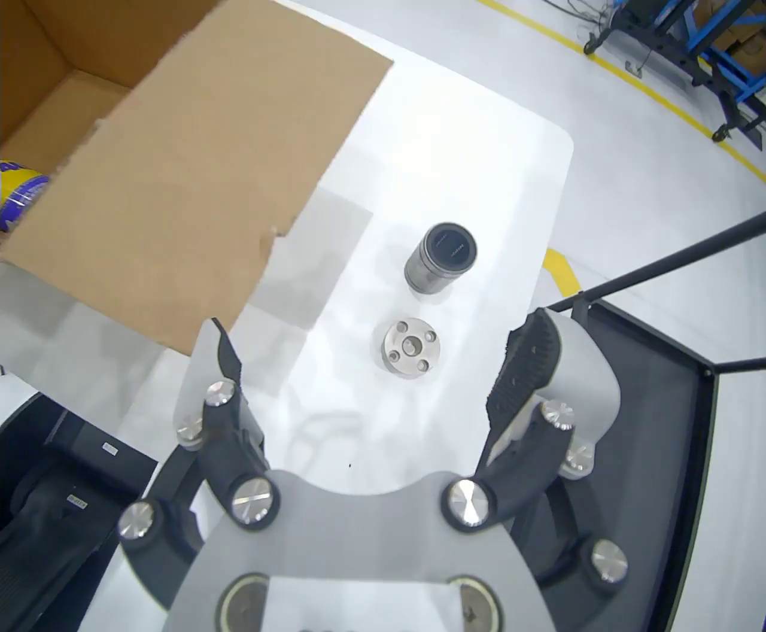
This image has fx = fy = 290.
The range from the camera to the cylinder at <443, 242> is 0.277 meters.
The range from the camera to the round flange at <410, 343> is 0.291 meters.
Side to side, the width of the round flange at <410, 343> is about 0.058 meters.
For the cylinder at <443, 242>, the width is 0.046 meters.
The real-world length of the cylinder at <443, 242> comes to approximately 0.080 meters.
